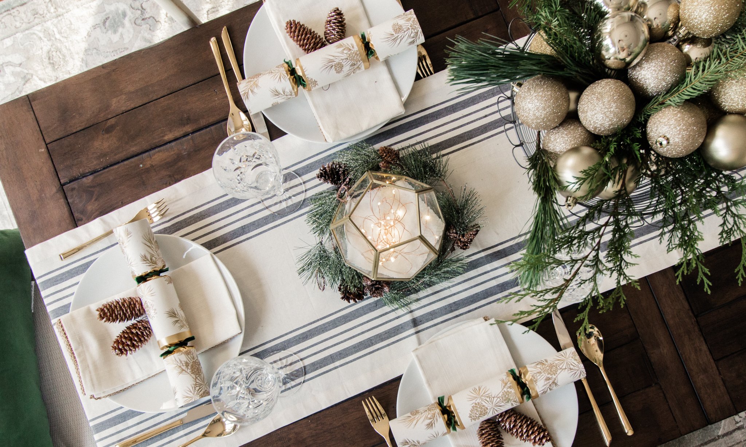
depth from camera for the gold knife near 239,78 Roughly 85.5 centimeters.
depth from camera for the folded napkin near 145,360 Roughly 80.1 centimeters.
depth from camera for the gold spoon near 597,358 Roughly 81.9 centimeters.
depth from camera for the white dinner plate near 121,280 Roughly 82.6 centimeters.
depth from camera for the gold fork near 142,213 Roughly 84.2 centimeters.
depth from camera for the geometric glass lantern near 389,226 Roughly 69.7 centimeters.
